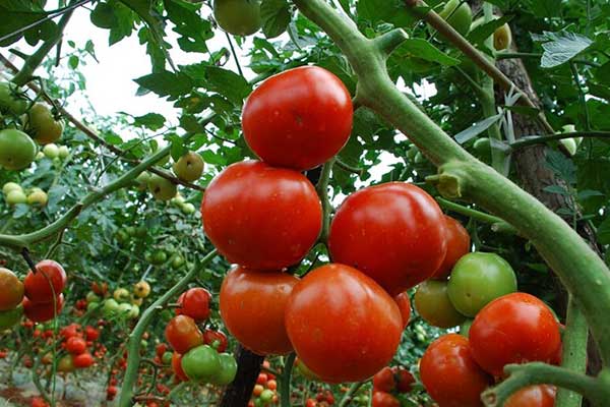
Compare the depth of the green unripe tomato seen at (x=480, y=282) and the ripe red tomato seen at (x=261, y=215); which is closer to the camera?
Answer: the ripe red tomato
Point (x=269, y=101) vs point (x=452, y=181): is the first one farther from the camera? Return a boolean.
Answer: true
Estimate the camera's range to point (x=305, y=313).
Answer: approximately 45.6cm
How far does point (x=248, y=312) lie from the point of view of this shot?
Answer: approximately 48.6cm
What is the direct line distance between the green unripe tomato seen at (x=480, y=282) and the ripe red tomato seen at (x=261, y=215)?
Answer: approximately 24.4cm
